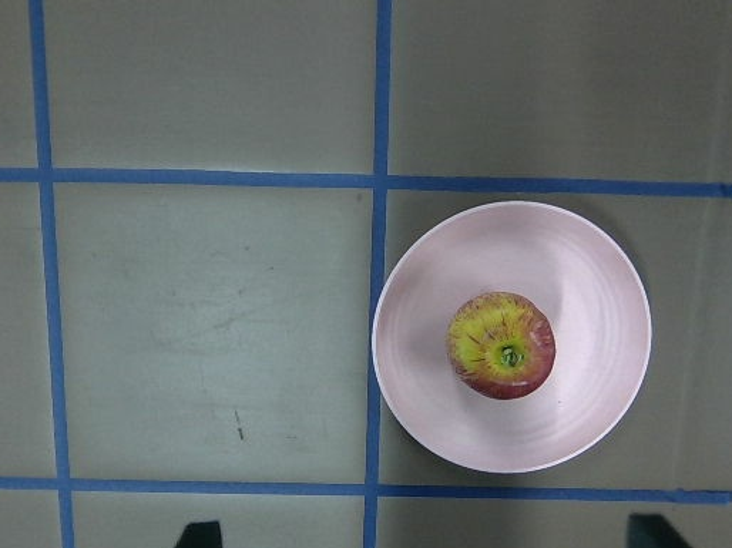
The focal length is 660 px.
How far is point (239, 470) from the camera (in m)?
0.517
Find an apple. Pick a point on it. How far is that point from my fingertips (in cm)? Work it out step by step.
Where the fingertips would meet: at (419, 534), depth ≈ 16.0 cm
Apple: at (500, 345), depth ≈ 42.5 cm
Ahead = object depth - fingertip depth = 42.5 - 16.0 = 26.5 cm
Right of the fingertips ≈ 7.2 cm
Down from the fingertips ≈ -2.6 cm
Total distance = √(ahead² + right² + down²) = √(26.5² + 7.2² + (-2.6)²) = 27.6 cm
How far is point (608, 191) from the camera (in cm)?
47.8
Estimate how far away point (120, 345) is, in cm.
49.8
